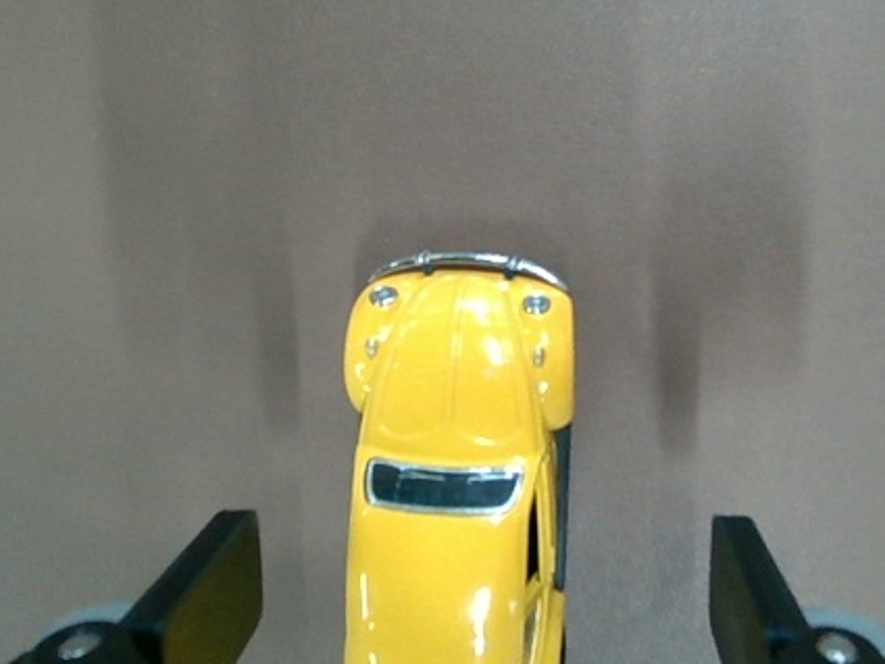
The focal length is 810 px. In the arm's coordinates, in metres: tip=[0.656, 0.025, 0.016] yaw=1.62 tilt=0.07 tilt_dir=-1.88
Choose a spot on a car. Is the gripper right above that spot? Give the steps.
Car: pixel (457, 492)
Going straight down, the gripper lands at: (493, 535)
Error right in the image ≈ -0.006 m
Error up in the image ≈ 0.012 m
Image right, in the arm's axes = (cos(yaw), sin(yaw)) = (cos(1.62), sin(1.62)) = (-0.049, 0.999)
Image up, in the arm's axes = (-sin(yaw), cos(yaw)) = (-0.999, -0.049)
Move = error right × image right + error up × image up = -0.006 × (-0.049, 0.999) + 0.012 × (-0.999, -0.049) = (-0.012, -0.007) m
New position = tip + move = (0.656, 0.025) + (-0.012, -0.007) = (0.644, 0.018) m
Distance to move = √((-0.012)² + (-0.007)²) = 0.014 m
Lined up (within 0.02 m)? 0.014 < 0.02, so yes
